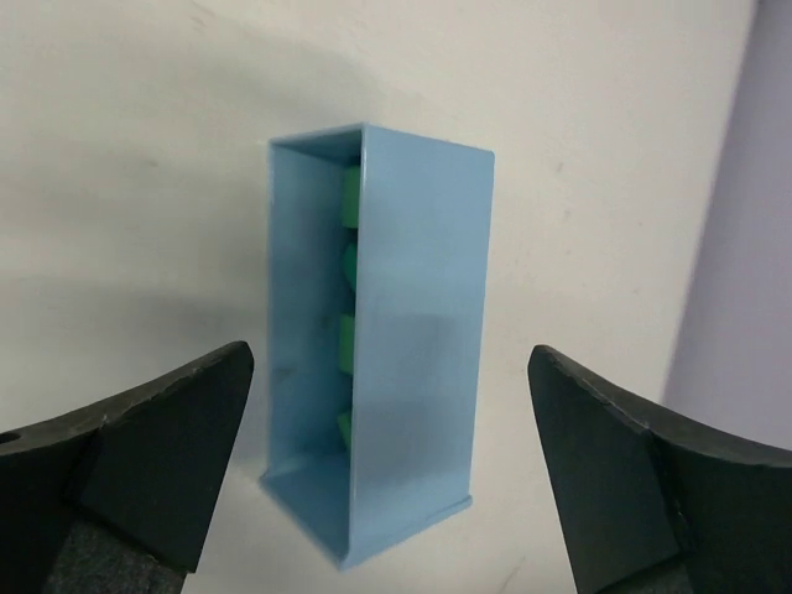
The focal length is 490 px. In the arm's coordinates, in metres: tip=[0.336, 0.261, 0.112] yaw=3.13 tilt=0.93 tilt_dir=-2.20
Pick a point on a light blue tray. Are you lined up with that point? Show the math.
Light blue tray: pixel (364, 500)
Where the gripper would land if lowered vertically: (264, 306)
Error right in the picture ≈ 0.010 m
Error up in the picture ≈ -0.069 m
Picture right, in the arm's axes = (cos(yaw), sin(yaw)) = (cos(3.13), sin(3.13)) = (-1.000, 0.012)
Picture up, in the arm's axes = (-sin(yaw), cos(yaw)) = (-0.012, -1.000)
Move = error right · picture right + error up · picture up = 0.010 · (-1.000, 0.012) + (-0.069) · (-0.012, -1.000) = (-0.009, 0.069) m
Target = tip + move = (0.336, 0.261) + (-0.009, 0.069) = (0.327, 0.330) m
Distance to move = √((-0.009)² + 0.069²) = 0.070 m
Lined up (within 0.02 m)? 0.070 ≥ 0.02, so no
